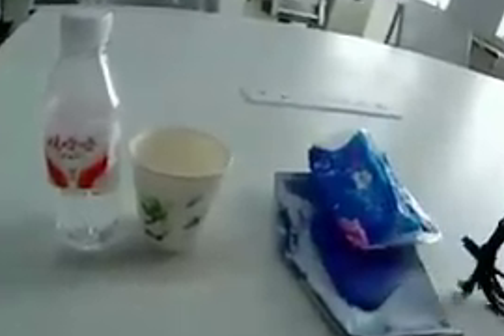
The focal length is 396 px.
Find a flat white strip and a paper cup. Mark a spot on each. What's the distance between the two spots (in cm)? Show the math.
Flat white strip: at (318, 103), depth: about 62.3 cm
Paper cup: at (180, 182), depth: about 25.1 cm
Difference in the image plane: about 18.9 cm
Depth difference = 62.3 - 25.1 = 37.2 cm
Distance = sqrt(difference in the image plane^2 + depth difference^2) = sqrt(18.9^2 + 37.2^2) = 41.7 cm
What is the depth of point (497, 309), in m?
0.343
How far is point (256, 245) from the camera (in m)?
0.333
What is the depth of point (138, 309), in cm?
25.0
